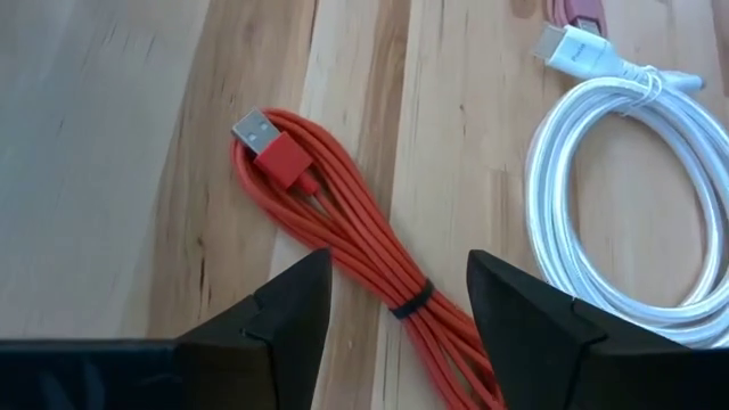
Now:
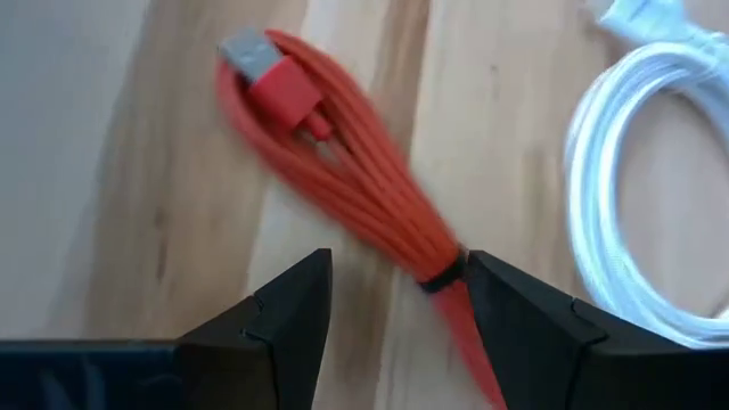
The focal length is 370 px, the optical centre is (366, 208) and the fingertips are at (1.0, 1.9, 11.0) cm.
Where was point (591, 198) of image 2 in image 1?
[548, 208]
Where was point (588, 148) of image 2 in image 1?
[543, 167]
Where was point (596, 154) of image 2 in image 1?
[551, 170]
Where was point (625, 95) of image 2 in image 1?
[574, 121]
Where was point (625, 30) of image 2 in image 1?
[570, 68]
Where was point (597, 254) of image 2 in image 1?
[556, 256]
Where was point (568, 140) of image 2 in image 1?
[529, 161]
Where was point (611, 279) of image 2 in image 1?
[570, 278]
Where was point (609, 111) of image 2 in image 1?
[561, 135]
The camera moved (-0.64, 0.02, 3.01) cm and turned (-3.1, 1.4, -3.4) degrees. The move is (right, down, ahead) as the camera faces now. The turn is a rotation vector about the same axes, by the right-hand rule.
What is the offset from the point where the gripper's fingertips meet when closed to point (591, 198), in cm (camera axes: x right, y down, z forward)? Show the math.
In image 1: (548, 208)
Lens distortion: small
Without the rotation = (548, 208) rotated by (3.1, -1.4, 3.4) degrees = (537, 199)
Parallax in x = 537 - 591 = -54 px
Pixels from centre = 537 - 366 = 171 px
Depth = (focal length * move right - pixels from centre * move ahead) / parallax = (370 * (-0.64) - 171 * 3.01) / (-54) = (-236.8 - 514.71) / (-54) = -751.51 / (-54) = 13.9 cm
Right of the camera = (x - centre x) * depth / focal length = (591 - 366) * 13.9 / 370 = 8.5 cm
Down from the camera = (y - centre y) * depth / focal length = (198 - 208) * 13.9 / 370 = -0.4 cm
From the fingertips = (right, down, depth) - fingertips = (8.5, -0.4, 13.9) - (1.0, 1.9, 11.0) = (7.5, -2.3, 2.9) cm
Would closing now pinch that exact spot? no
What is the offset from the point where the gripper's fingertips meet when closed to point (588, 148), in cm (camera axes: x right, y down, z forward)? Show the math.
In image 1: (543, 167)
Lens distortion: small
Without the rotation = (543, 167) rotated by (3.1, -1.4, 3.4) degrees = (536, 157)
Parallax in x = 536 - 588 = -52 px
Pixels from centre = 536 - 366 = 170 px
Depth = (focal length * move right - pixels from centre * move ahead) / parallax = (370 * (-0.64) - 170 * 3.01) / (-52) = (-236.8 - 511.7) / (-52) = -748.5 / (-52) = 14.4 cm
Right of the camera = (x - centre x) * depth / focal length = (588 - 366) * 14.4 / 370 = 8.6 cm
Down from the camera = (y - centre y) * depth / focal length = (148 - 208) * 14.4 / 370 = -2.3 cm
From the fingertips = (right, down, depth) - fingertips = (8.6, -2.3, 14.4) - (1.0, 1.9, 11.0) = (7.6, -4.2, 3.4) cm
Would closing now pinch that exact spot? no
